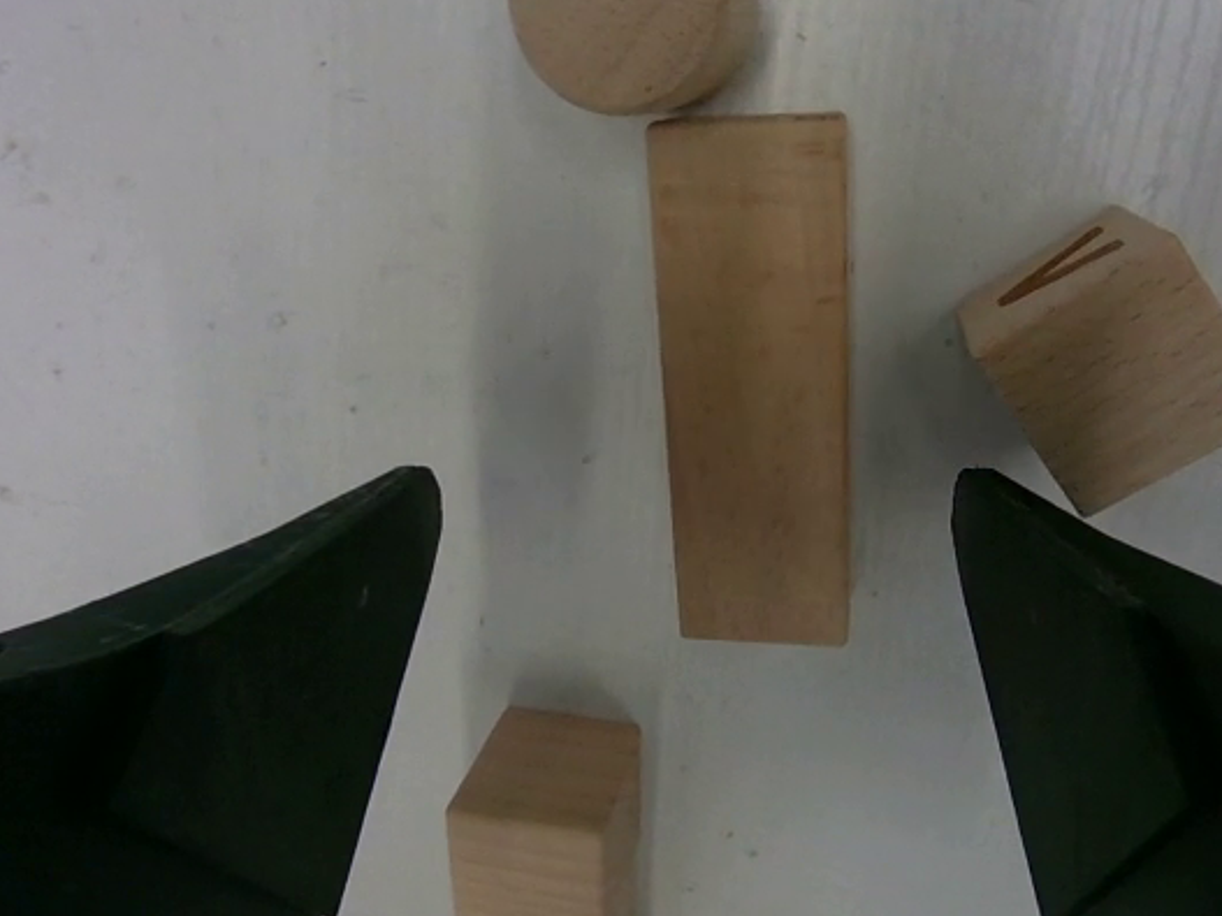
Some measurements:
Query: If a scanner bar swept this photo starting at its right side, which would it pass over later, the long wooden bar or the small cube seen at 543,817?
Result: the small cube
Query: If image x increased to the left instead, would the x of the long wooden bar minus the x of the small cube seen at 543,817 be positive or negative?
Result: negative
